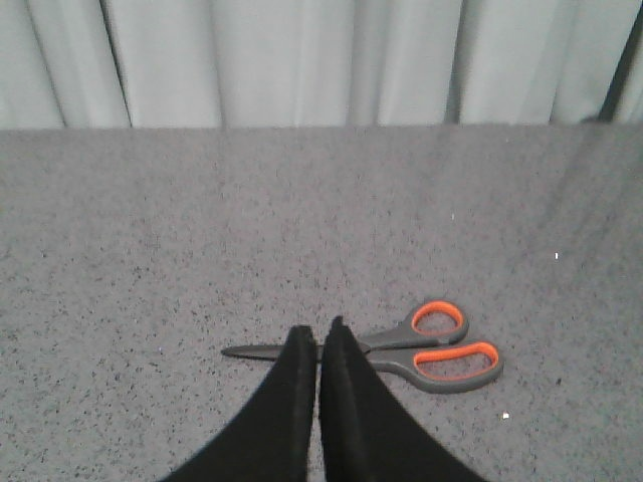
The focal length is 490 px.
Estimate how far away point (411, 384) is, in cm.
35.2
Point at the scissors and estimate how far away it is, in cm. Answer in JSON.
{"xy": [398, 350], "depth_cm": 36.0}
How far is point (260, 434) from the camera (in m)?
0.071
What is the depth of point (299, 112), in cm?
61.2
